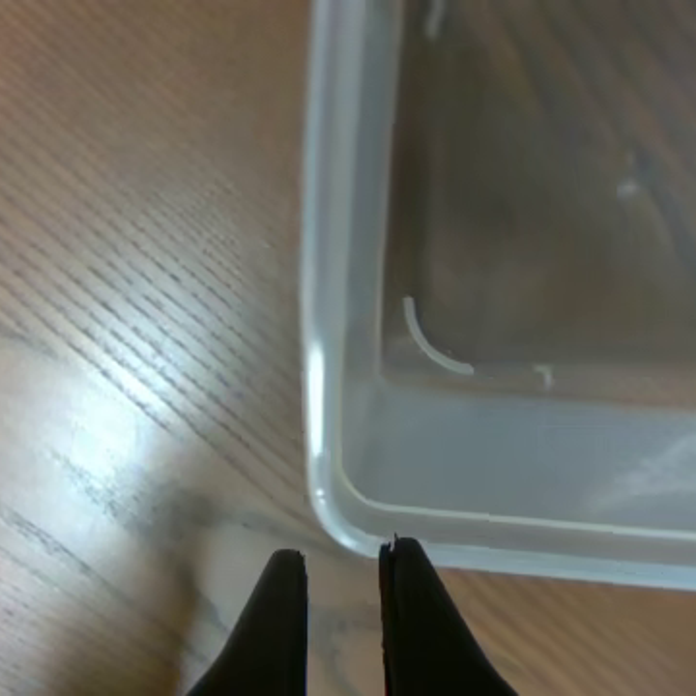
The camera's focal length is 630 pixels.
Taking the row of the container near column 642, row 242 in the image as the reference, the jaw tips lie below it.
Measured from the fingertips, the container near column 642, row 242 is 0.196 m away.
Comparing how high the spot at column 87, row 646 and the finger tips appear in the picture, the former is lower.
